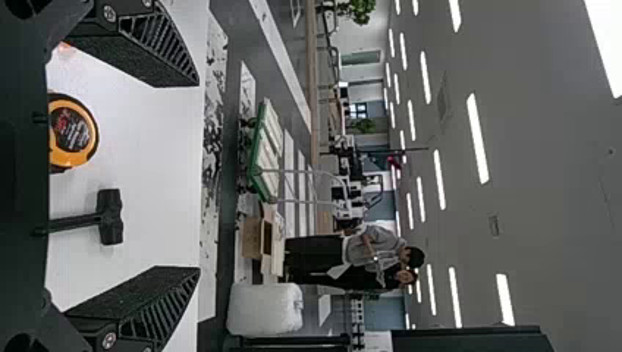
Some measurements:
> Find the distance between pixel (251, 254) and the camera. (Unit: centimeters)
The camera is 275.6 cm from pixel (251, 254).
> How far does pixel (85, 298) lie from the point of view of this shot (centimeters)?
36.7 cm or so.
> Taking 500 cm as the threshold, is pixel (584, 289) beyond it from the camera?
no
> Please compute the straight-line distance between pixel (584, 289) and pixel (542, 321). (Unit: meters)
Roughly 0.845 m in a straight line.
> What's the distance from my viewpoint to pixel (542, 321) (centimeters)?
Depth: 306.7 cm.
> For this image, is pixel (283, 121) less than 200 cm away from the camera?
no
